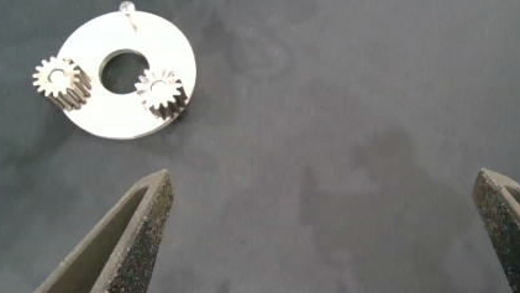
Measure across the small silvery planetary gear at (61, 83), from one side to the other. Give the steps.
Real size ~ 4.0 cm
Edge pixels: (50, 99), (75, 64)
Apparent size = sqrt((75 - 50)**2 + (99 - 64)**2) = 43 px
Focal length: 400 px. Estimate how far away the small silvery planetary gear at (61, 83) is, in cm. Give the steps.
Depth = focal length * real size / apparent size = 400 * 4.0 / 43 = 37.2 cm
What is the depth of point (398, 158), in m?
0.389
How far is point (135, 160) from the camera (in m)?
0.381
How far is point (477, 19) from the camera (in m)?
0.428
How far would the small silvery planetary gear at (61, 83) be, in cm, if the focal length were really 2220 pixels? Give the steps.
Depth = focal length * real size / apparent size = 2220 * 4.0 / 43 = 206.5 cm
